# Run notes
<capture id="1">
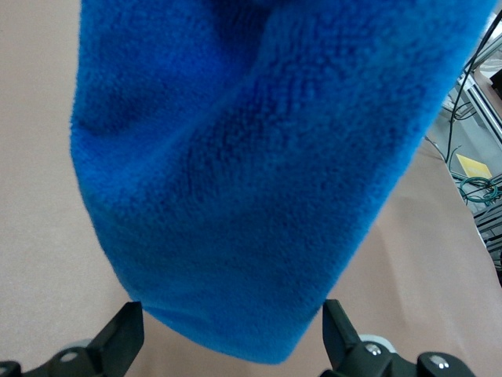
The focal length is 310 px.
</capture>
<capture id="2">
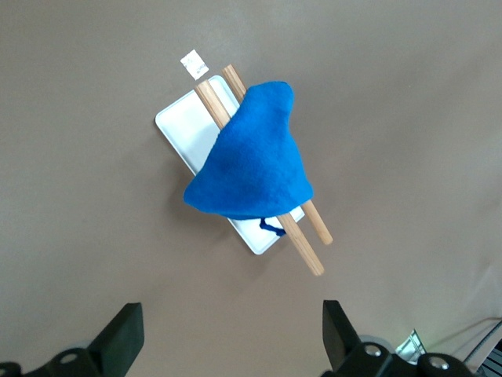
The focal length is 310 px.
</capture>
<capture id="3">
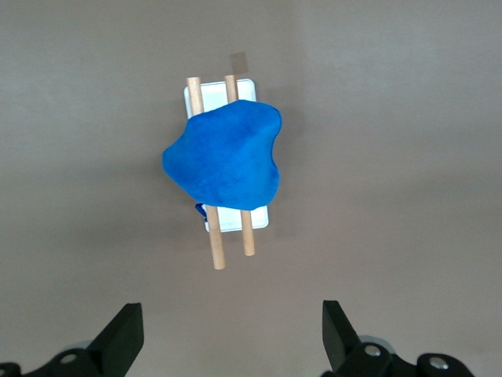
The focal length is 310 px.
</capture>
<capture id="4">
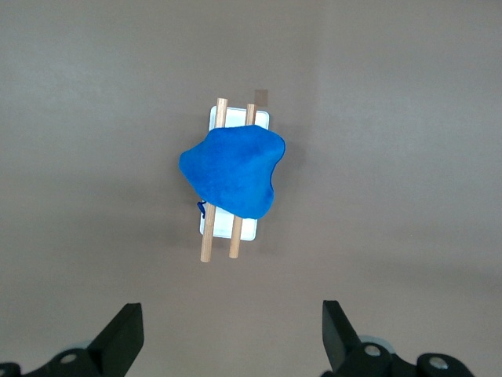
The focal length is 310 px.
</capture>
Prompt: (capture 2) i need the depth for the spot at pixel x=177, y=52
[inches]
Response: 14.9 inches.

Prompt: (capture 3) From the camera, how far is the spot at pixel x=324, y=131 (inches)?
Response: Looks like 19.1 inches.

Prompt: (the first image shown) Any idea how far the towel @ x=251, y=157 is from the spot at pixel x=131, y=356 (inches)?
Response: approx 4.3 inches

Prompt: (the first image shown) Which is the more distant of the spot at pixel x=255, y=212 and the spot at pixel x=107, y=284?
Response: The spot at pixel x=107, y=284 sits farther back.

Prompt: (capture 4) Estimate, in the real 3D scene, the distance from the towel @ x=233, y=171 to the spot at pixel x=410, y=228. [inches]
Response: Somewhere around 14.6 inches.

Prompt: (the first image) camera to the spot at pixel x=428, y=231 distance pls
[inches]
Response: Around 24.8 inches.

